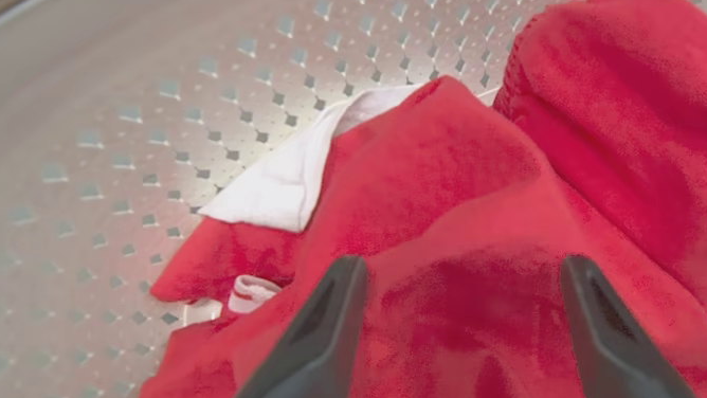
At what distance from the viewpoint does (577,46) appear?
0.11 metres

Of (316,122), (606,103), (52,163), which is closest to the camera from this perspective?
(606,103)

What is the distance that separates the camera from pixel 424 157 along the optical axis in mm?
134

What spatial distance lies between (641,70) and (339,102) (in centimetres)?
12.0

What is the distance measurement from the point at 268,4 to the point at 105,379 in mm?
127

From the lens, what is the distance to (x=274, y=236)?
0.21 metres

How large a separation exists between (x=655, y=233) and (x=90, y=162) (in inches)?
5.89

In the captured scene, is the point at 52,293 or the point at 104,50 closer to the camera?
the point at 104,50

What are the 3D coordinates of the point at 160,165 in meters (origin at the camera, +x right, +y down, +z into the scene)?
(-0.058, -0.010, 0.180)

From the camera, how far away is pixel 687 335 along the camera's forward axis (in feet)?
0.35

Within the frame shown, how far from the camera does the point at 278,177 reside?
0.691 feet

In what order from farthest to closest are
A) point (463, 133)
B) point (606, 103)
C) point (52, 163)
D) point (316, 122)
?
point (316, 122) > point (52, 163) > point (463, 133) > point (606, 103)

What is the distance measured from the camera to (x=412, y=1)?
0.17m

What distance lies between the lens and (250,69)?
0.17 metres

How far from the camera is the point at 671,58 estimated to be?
9.7cm

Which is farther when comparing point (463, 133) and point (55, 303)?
point (55, 303)

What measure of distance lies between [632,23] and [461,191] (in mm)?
54

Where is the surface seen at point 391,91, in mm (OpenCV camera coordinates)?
(15, -42, 207)

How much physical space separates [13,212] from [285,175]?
3.34 inches

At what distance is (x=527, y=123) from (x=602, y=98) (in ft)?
0.07

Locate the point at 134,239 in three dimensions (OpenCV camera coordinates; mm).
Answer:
(-71, 14, 193)

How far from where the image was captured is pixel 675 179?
3.97 inches

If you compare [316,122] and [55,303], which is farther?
[316,122]
